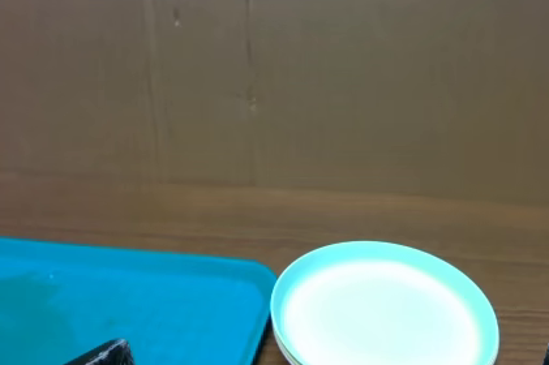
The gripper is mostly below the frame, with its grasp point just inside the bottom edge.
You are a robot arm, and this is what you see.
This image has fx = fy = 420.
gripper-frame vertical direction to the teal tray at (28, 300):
down
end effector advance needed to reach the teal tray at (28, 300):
24.1 cm
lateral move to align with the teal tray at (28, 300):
28.4 cm to the left
